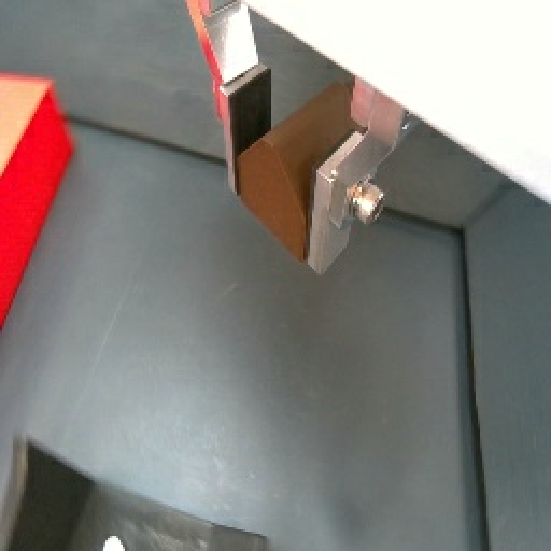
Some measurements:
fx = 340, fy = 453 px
The distance from the camera to pixel (319, 414) is 21.7 centimetres.
Pixel (328, 246) is at a depth of 12.3 centimetres.
Pixel (33, 295) lies at roughly 24.2 centimetres from the camera.
Pixel (33, 295) and pixel (328, 246) are 22.8 centimetres apart.
